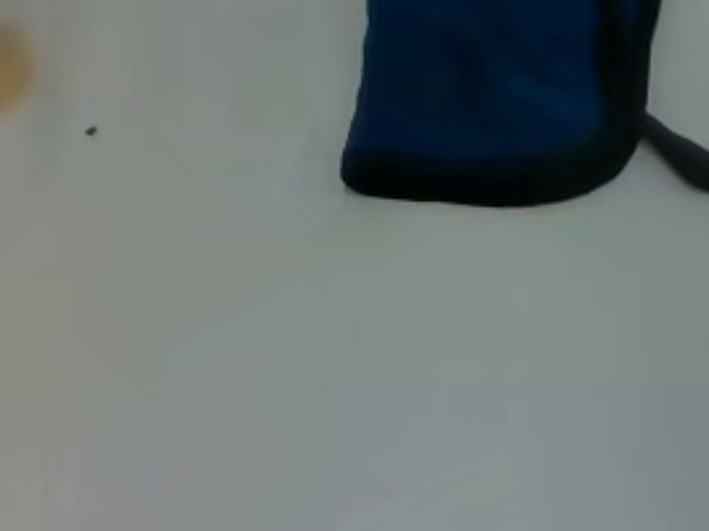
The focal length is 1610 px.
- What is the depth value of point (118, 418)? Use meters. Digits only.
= 0.541
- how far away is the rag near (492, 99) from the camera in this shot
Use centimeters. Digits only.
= 57.9
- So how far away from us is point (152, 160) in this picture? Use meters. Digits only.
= 0.597
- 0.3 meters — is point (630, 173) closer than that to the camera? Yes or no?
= no
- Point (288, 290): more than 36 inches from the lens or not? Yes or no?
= no
